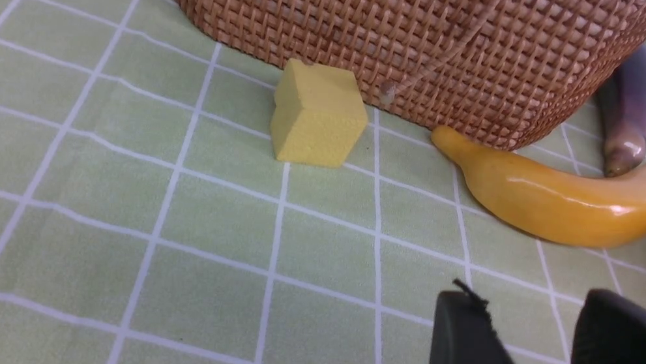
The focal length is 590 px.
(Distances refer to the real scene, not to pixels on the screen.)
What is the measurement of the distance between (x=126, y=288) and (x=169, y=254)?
0.072 ft

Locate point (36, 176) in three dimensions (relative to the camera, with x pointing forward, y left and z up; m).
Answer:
(0.217, 0.107, 0.002)

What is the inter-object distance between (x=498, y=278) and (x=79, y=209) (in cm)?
19.7

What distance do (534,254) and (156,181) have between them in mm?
203

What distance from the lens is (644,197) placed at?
0.314 metres

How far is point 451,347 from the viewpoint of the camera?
0.317 ft

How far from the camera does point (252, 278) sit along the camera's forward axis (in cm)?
23.0

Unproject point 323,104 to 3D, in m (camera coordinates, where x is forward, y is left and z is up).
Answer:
(0.263, 0.000, 0.035)

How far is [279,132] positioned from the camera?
0.279m

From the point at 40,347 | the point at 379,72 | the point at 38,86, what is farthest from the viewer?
the point at 379,72

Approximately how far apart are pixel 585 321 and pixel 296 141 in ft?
0.583

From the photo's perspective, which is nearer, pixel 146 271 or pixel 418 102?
pixel 146 271

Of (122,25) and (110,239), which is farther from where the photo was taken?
(122,25)

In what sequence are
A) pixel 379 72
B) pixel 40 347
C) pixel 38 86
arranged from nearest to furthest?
pixel 40 347 → pixel 38 86 → pixel 379 72

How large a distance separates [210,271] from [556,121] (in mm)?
229

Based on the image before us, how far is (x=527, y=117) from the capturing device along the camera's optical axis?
0.328 metres

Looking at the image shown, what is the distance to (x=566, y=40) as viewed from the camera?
0.956ft

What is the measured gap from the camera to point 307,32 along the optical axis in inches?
11.95

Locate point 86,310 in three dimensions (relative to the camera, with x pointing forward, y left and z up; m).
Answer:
(0.192, 0.078, -0.042)

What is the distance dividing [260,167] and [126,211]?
2.78 inches

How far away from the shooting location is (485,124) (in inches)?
13.13

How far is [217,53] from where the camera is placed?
1.035 feet
